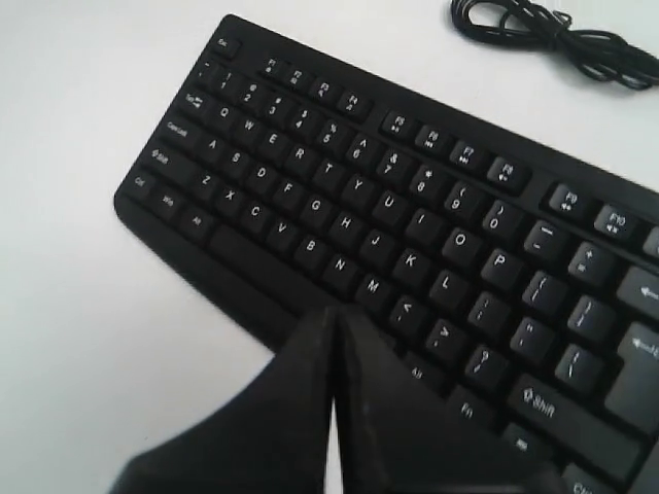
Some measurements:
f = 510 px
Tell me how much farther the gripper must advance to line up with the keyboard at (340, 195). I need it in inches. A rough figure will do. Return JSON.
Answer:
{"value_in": 6}
